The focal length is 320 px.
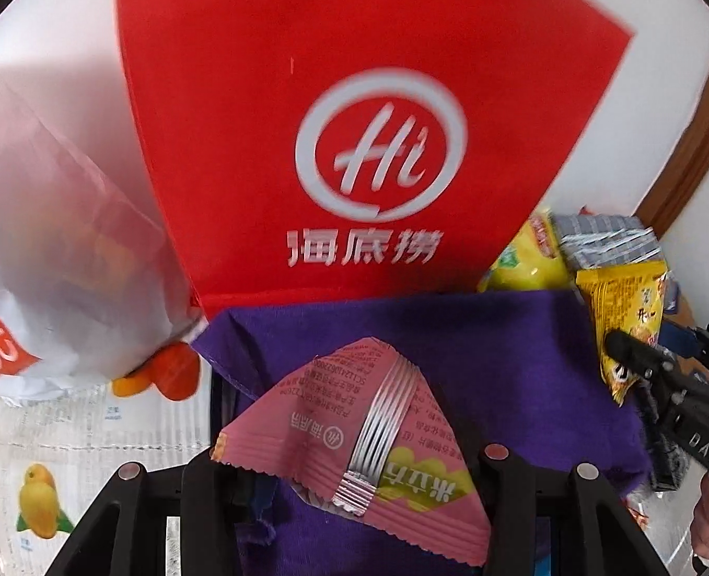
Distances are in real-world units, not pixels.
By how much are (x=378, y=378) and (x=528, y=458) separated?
20.3 centimetres

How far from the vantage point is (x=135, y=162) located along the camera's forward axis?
0.195m

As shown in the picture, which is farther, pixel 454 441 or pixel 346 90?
pixel 346 90

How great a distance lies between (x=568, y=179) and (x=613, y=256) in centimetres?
11.6

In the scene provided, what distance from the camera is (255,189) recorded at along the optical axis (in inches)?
5.81

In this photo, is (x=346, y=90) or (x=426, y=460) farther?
(x=346, y=90)

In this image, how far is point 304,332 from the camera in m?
0.231

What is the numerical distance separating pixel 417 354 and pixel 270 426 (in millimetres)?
186

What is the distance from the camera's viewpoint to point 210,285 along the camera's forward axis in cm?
19.6

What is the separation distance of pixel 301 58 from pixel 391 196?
0.088 meters

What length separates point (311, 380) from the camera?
0.086 meters

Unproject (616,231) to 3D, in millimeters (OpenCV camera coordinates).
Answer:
(355, -84, 324)

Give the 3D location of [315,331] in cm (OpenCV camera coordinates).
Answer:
(-2.8, 3.1, 23.3)

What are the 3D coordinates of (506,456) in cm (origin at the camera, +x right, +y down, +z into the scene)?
(4.0, 4.3, 6.9)

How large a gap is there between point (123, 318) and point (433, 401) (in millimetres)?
195

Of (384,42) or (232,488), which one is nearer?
(232,488)

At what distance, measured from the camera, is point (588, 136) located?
280 millimetres

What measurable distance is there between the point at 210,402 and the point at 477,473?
164 millimetres

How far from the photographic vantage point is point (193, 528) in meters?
0.045

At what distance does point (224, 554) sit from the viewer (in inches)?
1.62

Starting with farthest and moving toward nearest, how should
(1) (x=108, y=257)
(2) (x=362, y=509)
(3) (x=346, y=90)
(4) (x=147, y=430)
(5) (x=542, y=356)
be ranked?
(5) (x=542, y=356) → (4) (x=147, y=430) → (1) (x=108, y=257) → (3) (x=346, y=90) → (2) (x=362, y=509)

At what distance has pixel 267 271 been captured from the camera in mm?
197

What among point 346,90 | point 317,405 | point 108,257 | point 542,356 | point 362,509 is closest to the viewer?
point 362,509
